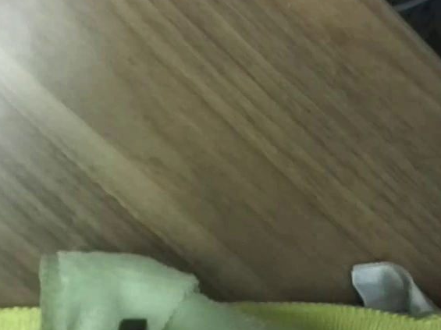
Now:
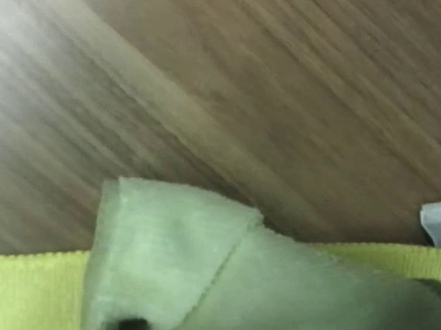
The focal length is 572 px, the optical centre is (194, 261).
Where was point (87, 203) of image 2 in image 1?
[28, 262]
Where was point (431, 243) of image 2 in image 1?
[361, 302]
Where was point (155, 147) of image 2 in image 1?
[96, 208]
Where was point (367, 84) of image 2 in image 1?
[300, 153]
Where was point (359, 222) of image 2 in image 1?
[293, 282]
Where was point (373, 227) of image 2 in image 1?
[307, 287]
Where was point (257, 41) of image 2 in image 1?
[195, 112]
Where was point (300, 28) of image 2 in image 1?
[236, 100]
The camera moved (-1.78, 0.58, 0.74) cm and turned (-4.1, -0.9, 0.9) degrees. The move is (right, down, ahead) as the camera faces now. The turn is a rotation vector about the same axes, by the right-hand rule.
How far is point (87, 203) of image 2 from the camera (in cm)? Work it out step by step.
Match in image 1: (28, 262)
Lens distortion: small
With the camera's turn undone = (28, 262) rotated by (4.1, 0.9, -0.9) degrees = (37, 224)
Parallax in x = 37 − 87 = -50 px
Pixels from centre = 37 − 194 = -157 px
Depth = (focal length × move right − pixels from centre × move ahead) ÷ parallax = (572 × (-1.78) − (-157) × 0.74) ÷ (-50) = (-1018.16 − (-116.18)) ÷ (-50) = -901.98 ÷ (-50) = 18.0 cm
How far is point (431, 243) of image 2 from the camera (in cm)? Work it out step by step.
Match in image 1: (361, 302)
Lens distortion: small
With the camera's turn undone = (361, 302) rotated by (4.1, 0.9, -0.9) degrees = (371, 258)
Parallax in x = 371 − 431 = -60 px
Pixels from centre = 371 − 194 = 177 px
Depth = (focal length × move right − pixels from centre × move ahead) ÷ parallax = (572 × (-1.78) − 177 × 0.74) ÷ (-60) = (-1018.16 − 130.98) ÷ (-60) = -1149.14 ÷ (-60) = 19.2 cm
